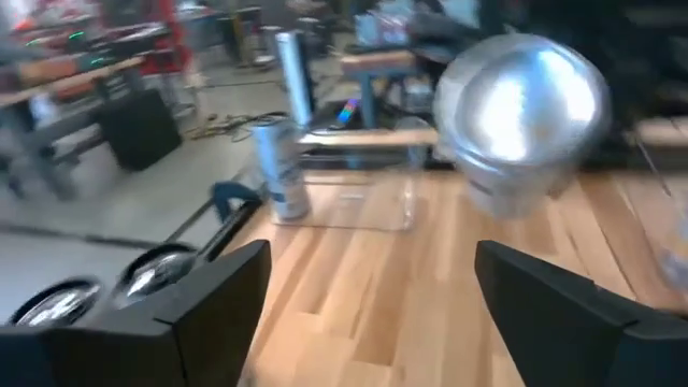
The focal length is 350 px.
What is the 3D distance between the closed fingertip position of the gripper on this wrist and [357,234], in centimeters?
39.8

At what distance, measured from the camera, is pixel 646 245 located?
40.3 cm

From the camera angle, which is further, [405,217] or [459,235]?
[405,217]

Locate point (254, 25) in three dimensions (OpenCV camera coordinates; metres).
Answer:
(-1.108, -2.055, 4.145)

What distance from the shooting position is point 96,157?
3.512 m

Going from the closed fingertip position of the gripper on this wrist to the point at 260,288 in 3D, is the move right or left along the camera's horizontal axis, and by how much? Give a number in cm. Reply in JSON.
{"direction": "left", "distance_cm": 3.4}

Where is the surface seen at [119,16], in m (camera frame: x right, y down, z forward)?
(-2.292, -1.820, 3.477)

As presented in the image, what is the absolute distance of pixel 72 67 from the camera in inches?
104.52

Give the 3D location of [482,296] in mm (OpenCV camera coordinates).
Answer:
(148, 109, 380)

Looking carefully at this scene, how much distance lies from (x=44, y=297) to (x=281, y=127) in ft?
1.052

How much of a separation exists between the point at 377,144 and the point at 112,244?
2.113 meters

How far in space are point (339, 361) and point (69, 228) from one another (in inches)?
111.23

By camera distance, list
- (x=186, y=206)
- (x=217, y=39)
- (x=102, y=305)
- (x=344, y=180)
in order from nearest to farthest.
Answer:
1. (x=102, y=305)
2. (x=344, y=180)
3. (x=186, y=206)
4. (x=217, y=39)

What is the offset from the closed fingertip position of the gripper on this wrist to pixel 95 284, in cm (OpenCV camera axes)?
(-19.0, 4.4, 13.7)

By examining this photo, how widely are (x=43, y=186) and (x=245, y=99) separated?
220.5cm

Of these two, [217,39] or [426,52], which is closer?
[426,52]

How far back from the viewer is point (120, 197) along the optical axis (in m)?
2.709

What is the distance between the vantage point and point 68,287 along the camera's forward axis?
24.7cm

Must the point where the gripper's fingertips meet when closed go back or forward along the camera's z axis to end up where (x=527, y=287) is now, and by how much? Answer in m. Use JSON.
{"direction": "back", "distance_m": 0.028}

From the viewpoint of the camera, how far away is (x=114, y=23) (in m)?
3.454

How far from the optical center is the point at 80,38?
10.820ft

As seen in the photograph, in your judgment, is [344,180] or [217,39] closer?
[344,180]

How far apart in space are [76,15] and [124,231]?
8.159 feet

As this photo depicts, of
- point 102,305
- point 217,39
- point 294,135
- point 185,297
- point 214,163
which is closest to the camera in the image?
point 185,297

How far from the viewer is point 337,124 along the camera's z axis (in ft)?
6.258

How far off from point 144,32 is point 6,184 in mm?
1937

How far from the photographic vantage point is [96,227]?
2.357 metres
